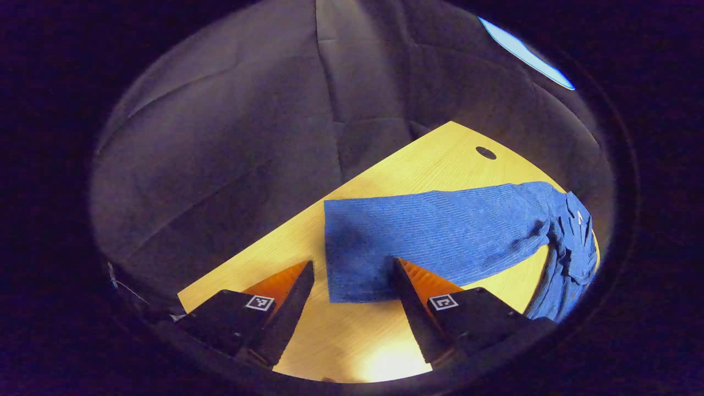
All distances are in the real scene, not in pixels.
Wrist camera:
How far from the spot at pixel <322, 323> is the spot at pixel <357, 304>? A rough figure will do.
0.04 m
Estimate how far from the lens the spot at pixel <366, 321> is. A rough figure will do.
0.12 m
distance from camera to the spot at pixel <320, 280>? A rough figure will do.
0.15 m
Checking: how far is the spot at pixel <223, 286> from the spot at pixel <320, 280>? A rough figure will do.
0.13 m
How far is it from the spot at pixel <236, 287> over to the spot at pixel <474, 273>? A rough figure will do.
0.26 m
